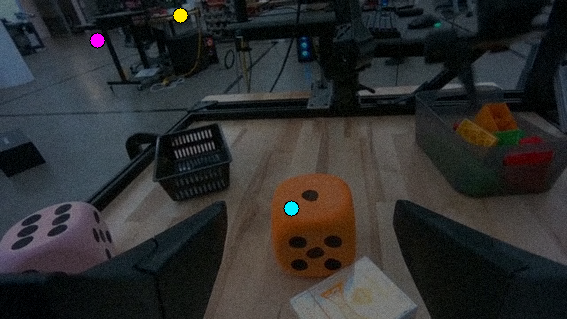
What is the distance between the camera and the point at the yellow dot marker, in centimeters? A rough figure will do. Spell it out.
four hundred sixty-two centimetres
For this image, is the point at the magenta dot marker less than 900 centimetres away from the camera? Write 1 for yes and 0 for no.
1
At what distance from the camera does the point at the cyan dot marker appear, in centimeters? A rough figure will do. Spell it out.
twenty-seven centimetres
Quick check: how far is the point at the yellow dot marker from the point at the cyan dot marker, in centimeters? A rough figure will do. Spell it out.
five hundred twenty-seven centimetres
